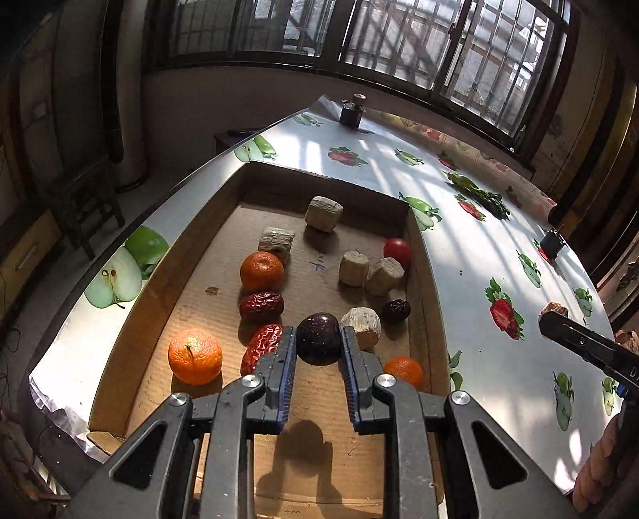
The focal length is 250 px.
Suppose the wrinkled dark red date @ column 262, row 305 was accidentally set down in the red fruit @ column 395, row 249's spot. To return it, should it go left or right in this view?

left

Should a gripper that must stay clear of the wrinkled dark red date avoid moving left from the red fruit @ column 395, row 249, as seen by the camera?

yes

